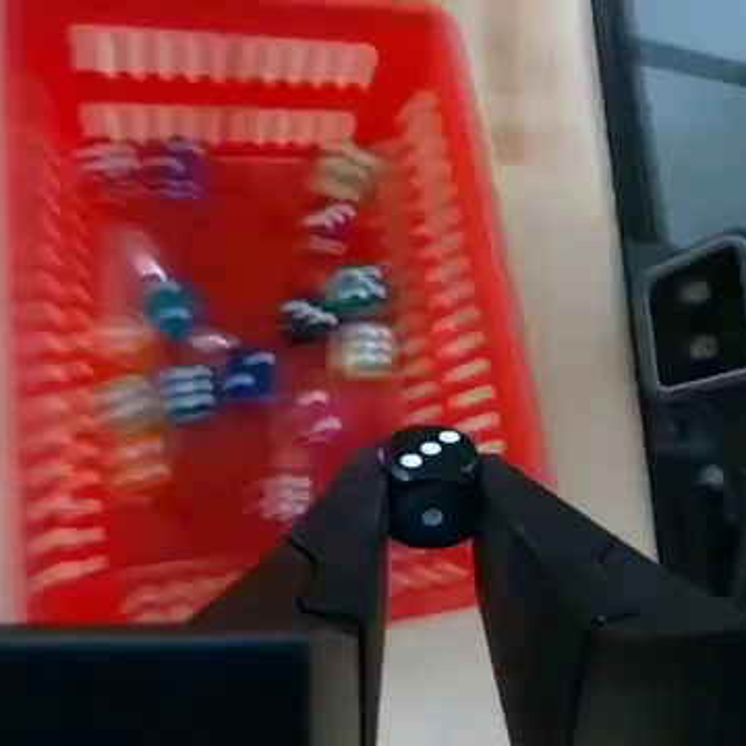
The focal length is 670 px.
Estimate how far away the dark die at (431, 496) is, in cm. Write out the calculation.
Physical size ≈ 1.9 cm
Edges: (431, 425), (431, 548)
Size in the image = 548 - 425 = 123 px
Depth = focal length · physical size / size in the image = 670 · 1.9 / 123 = 10.3 cm
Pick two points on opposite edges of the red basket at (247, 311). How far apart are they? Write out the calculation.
Physical size ≈ 11.2 cm
Edges: (12, 313), (513, 293)
Size in the image = √((513 - 12)² + (313 - 293)²) = 501 px
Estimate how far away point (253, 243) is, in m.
0.207
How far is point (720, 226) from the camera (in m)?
0.270
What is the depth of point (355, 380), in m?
0.201
